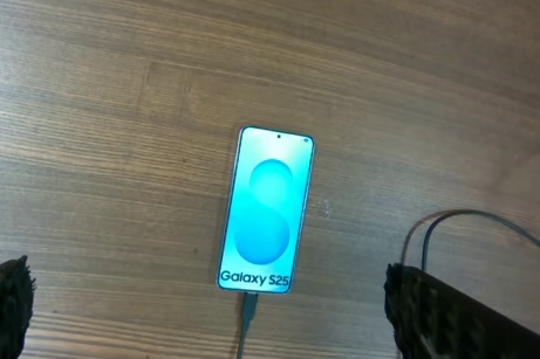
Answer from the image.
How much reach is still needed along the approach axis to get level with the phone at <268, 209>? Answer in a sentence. Along the tool axis, the phone at <268, 209> sits beyond the tool tip by 0.211 meters.
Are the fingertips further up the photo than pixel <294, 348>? Yes.
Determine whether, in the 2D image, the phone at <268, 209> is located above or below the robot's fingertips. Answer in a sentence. In the 2D image, the phone at <268, 209> is above the robot's fingertips.
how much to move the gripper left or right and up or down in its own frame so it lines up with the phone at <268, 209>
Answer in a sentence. Aligning the claw with the phone at <268, 209> in the gripper's frame takes 0.047 meters right and 0.126 meters down.
